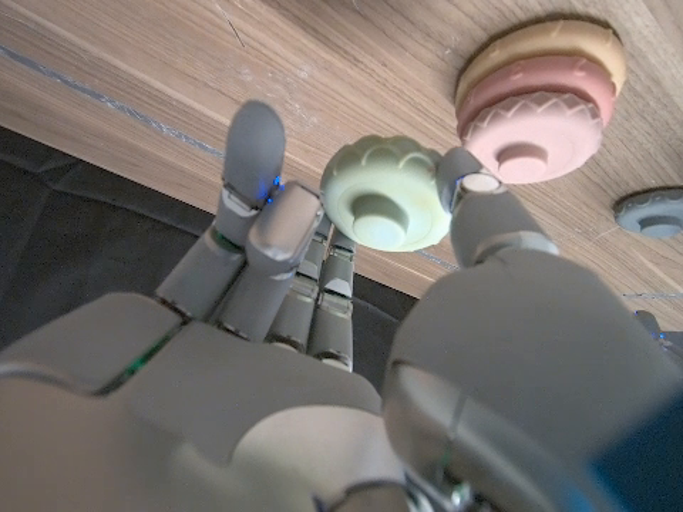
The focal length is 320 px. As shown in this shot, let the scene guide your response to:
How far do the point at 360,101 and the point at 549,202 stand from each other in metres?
0.23

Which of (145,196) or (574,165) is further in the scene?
(145,196)

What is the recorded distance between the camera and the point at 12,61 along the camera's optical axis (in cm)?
32.0

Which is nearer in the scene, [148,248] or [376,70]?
[376,70]

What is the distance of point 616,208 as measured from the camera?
1.110 feet

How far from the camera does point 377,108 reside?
0.28 m

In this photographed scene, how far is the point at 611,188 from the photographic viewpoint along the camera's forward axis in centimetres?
31.6

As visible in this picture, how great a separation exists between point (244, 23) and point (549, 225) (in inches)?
14.76

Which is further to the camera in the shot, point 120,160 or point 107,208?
point 107,208

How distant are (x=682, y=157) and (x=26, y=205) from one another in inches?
31.97

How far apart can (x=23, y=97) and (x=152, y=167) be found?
16.2cm

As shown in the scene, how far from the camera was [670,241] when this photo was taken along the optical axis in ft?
1.23

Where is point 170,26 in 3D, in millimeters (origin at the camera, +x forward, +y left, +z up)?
(244, 136, 167)

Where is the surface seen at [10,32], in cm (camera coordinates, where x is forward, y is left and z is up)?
(28.2, 31.6, 19.8)

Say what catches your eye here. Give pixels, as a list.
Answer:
- green ring (384, 196)

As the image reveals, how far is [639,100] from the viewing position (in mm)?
230

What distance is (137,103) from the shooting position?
341 mm

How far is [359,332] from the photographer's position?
0.79m
